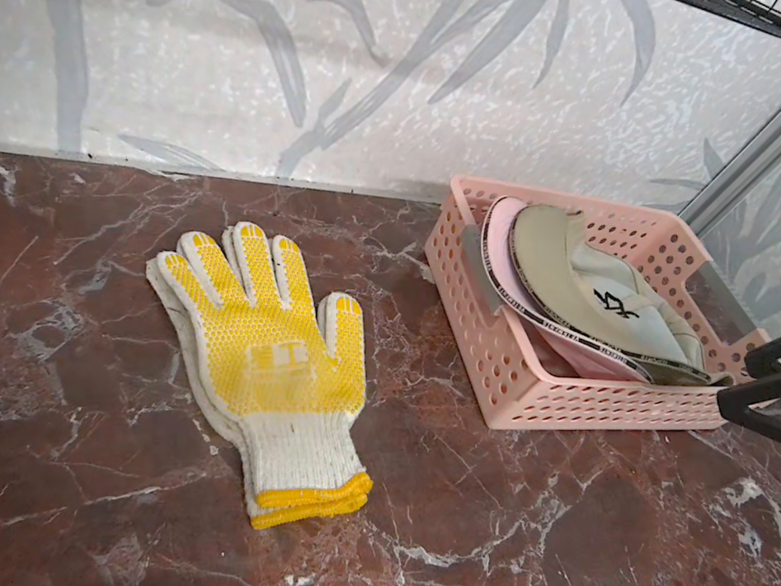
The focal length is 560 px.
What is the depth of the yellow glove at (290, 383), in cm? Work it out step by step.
Actual size ≈ 23.1 cm
Edge pixels: (230, 228), (340, 511)
Apparent size = √((340 - 230)² + (511 - 228)²) = 304 px
Distance = focal length · actual size / apparent size = 560 · 23.1 / 304 = 42.6 cm
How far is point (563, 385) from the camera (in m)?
0.398
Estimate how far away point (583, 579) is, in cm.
39.6
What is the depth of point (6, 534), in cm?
29.8
